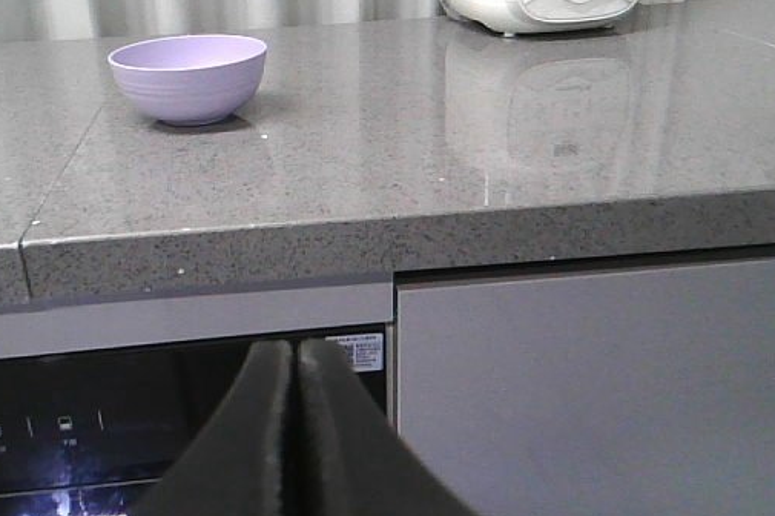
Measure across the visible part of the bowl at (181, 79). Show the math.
True size ~ 11.7 cm
Edges: (115, 79), (260, 79)
Size in pixels = 260 - 115 = 145 px
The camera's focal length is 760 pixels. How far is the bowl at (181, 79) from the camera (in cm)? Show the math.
Distance from the camera = focal length * true size / size in pixels = 760 * 11.7 / 145 = 61.3 cm
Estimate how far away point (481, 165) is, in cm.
53.0
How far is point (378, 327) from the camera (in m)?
0.515
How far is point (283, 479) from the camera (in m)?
0.083
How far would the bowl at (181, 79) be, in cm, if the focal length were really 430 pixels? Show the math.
Distance from the camera = focal length * true size / size in pixels = 430 * 11.7 / 145 = 34.7 cm
